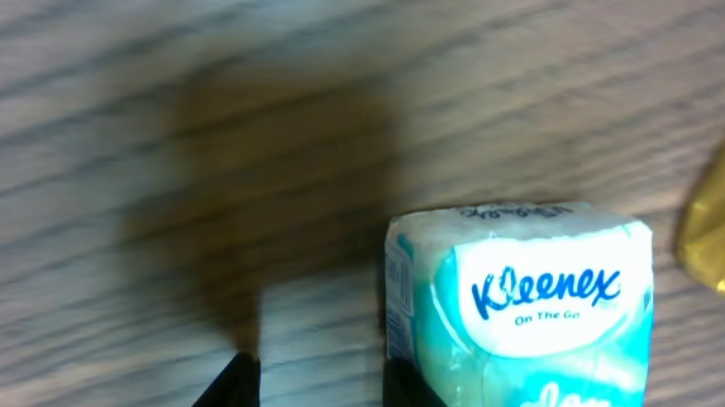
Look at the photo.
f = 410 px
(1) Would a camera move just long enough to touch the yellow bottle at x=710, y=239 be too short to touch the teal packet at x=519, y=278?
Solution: no
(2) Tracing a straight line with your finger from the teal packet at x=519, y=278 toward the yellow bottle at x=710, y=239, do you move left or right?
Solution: right
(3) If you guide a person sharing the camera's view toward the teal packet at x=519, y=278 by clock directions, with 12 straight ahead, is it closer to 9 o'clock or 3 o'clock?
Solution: 3 o'clock
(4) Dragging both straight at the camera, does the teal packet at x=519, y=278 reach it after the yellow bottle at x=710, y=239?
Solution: no
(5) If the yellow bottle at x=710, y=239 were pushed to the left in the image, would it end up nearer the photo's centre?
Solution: yes
